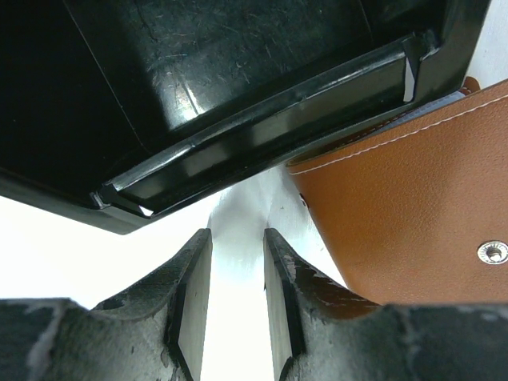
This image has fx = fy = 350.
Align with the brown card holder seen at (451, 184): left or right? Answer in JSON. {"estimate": "right"}
